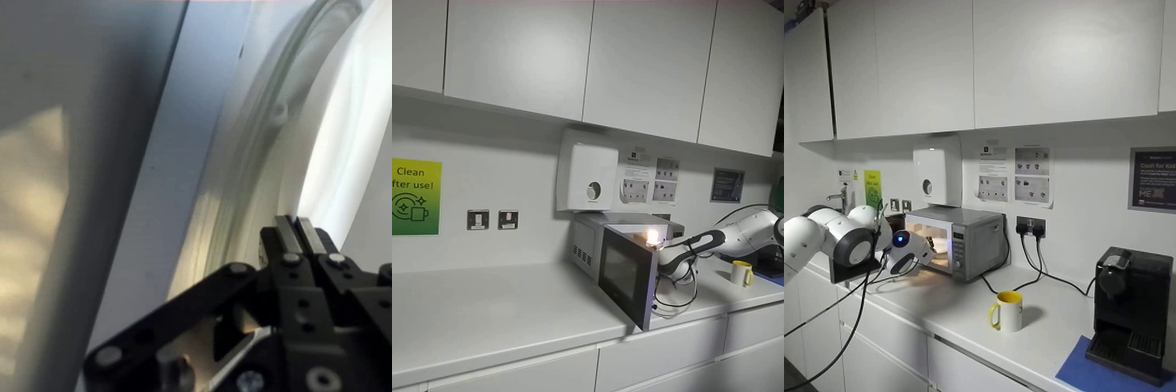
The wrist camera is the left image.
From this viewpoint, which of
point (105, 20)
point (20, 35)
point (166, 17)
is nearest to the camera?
point (20, 35)

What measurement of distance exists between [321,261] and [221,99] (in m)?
0.067

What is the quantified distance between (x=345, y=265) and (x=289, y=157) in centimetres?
6.4

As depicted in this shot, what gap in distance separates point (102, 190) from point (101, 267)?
0.036m

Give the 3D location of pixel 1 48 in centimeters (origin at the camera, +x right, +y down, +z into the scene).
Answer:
(-5.3, -4.0, 10.5)

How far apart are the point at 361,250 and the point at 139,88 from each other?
28.9 cm

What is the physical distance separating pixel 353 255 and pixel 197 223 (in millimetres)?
273

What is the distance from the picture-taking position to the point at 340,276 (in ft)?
0.374

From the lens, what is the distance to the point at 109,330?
14.3 centimetres

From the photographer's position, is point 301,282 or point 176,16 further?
point 176,16

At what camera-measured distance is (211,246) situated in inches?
5.88

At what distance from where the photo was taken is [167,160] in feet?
0.465

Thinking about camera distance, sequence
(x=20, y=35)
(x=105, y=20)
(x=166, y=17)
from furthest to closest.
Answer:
(x=166, y=17) → (x=105, y=20) → (x=20, y=35)

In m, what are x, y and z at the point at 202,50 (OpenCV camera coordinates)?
(0.003, -0.055, 0.141)

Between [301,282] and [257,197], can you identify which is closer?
[301,282]

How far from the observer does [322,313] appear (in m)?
0.089

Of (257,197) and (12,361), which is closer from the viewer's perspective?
(12,361)

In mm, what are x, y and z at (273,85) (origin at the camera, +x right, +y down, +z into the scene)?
(32, -46, 153)

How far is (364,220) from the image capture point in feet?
1.173

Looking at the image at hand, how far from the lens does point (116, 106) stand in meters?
0.147

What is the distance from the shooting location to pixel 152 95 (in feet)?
0.534

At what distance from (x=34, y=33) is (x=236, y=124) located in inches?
2.86

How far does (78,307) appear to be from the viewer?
0.159 m
